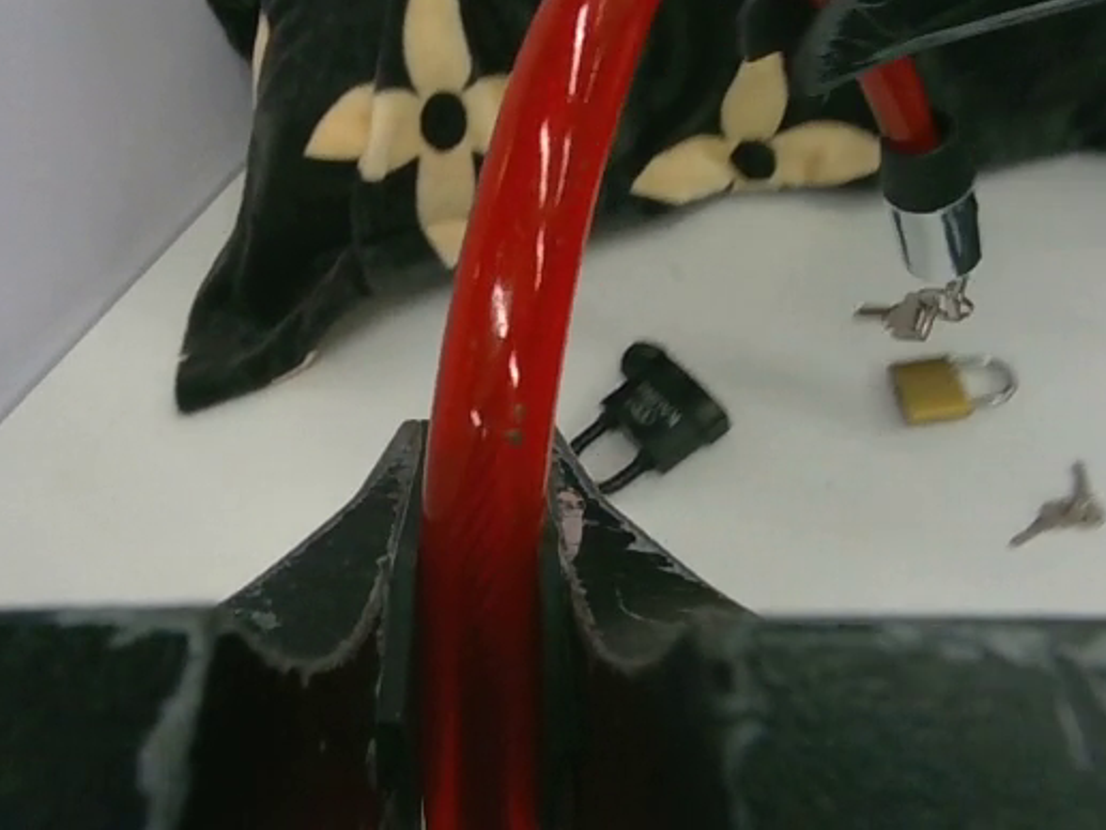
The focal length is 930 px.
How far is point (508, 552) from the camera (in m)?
0.100
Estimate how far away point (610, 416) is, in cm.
50.4
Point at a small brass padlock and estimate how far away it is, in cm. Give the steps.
Location: (935, 401)
Endpoints: (895, 395), (1014, 378)
Size in the image = sqrt((1014 - 895)**2 + (395 - 378)**2) = 120 px
True size ~ 6.4 cm
Distance = focal length * true size / size in the image = 930 * 6.4 / 120 = 49.6 cm
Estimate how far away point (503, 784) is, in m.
0.100
